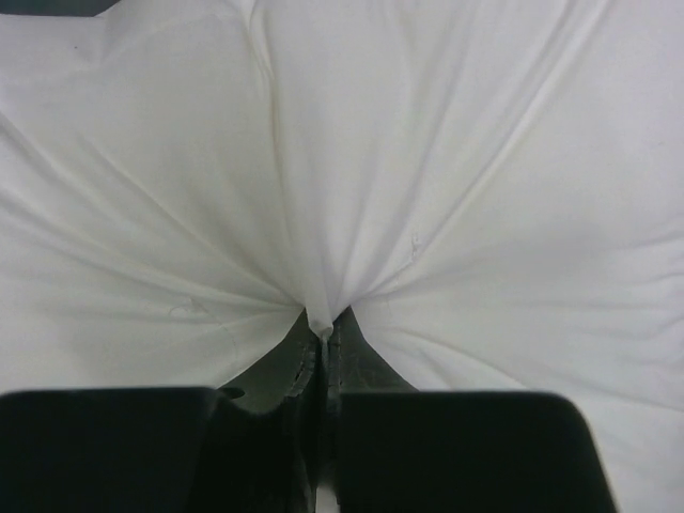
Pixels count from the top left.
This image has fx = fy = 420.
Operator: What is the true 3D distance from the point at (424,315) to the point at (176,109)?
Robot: approx. 10.8 centimetres
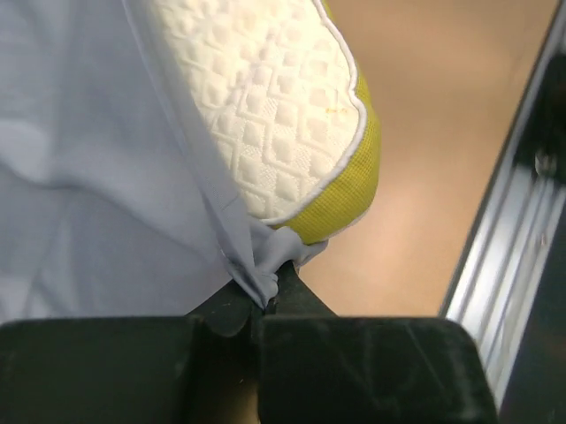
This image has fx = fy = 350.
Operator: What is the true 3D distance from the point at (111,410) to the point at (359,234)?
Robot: approx. 40.4 centimetres
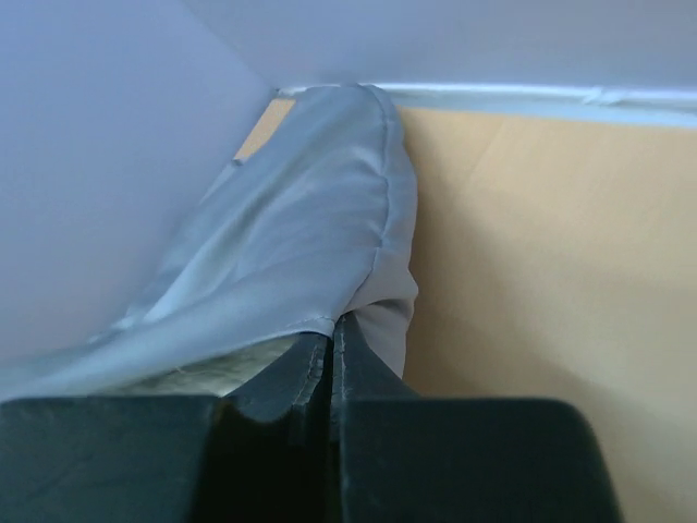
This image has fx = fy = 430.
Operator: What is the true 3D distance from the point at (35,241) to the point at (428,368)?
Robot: approx. 68.6 centimetres
